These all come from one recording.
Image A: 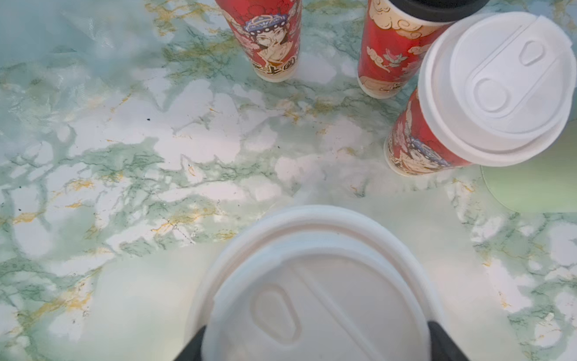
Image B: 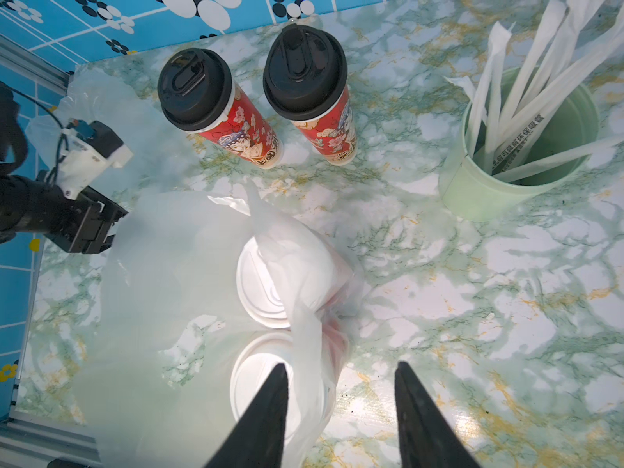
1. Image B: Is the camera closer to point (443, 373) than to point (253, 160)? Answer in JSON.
{"value": true}
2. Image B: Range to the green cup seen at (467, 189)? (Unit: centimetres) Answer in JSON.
{"value_cm": 26.1}
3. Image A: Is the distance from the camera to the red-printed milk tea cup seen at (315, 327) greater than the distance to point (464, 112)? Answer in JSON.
{"value": false}
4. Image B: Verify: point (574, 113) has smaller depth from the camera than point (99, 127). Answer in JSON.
{"value": true}
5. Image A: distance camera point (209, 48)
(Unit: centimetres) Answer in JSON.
{"value_cm": 36.5}
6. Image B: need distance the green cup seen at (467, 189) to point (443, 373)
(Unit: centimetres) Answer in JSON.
{"value_cm": 22.9}
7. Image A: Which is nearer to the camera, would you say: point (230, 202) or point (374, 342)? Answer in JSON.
{"value": "point (374, 342)"}
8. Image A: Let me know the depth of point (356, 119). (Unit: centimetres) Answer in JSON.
{"value_cm": 34.4}
